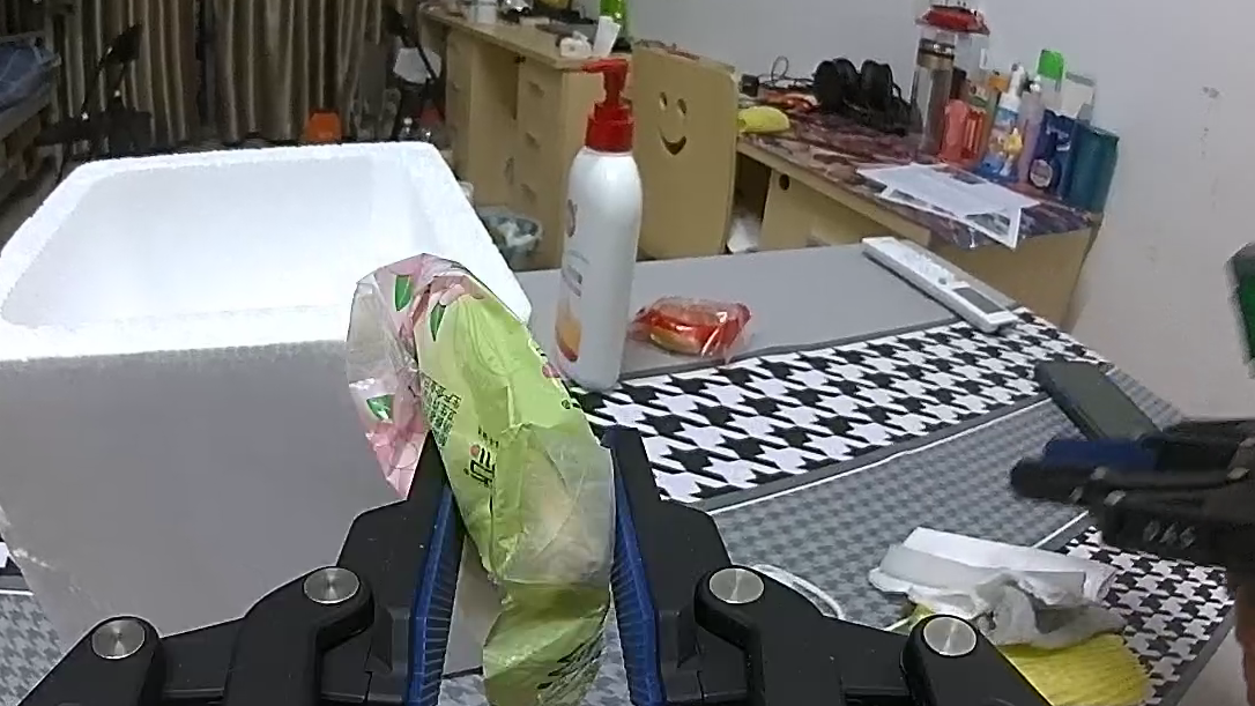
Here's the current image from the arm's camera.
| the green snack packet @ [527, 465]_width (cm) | 2.2 |
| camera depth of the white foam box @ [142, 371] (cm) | 15.7 |
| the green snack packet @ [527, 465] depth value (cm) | 9.1 |
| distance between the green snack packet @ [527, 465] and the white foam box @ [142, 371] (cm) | 11.6 |
